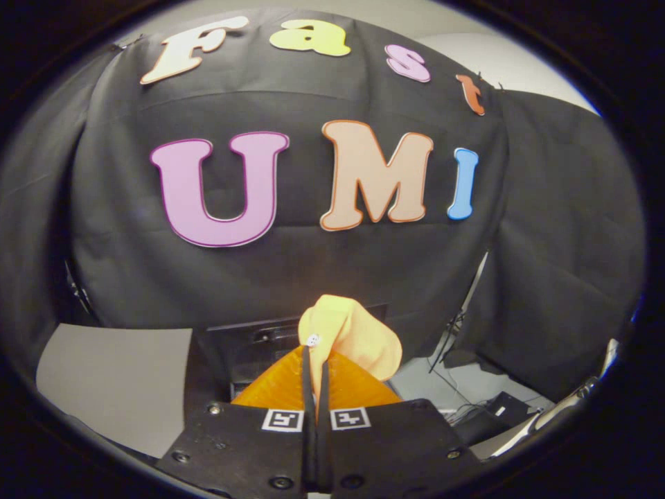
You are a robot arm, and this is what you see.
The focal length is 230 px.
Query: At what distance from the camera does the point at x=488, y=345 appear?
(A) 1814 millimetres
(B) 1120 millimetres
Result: (B) 1120 millimetres
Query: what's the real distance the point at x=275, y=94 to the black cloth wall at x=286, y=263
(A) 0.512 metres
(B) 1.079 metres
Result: (A) 0.512 metres
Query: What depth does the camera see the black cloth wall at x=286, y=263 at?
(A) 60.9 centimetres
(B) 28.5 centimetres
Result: (A) 60.9 centimetres
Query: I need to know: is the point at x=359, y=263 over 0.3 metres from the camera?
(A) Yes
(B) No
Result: (A) Yes
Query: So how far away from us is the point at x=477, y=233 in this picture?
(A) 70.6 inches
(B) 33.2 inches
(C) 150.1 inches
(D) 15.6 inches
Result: (B) 33.2 inches
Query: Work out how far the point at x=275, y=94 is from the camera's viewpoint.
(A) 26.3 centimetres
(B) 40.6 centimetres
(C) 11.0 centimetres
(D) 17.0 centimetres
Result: (B) 40.6 centimetres
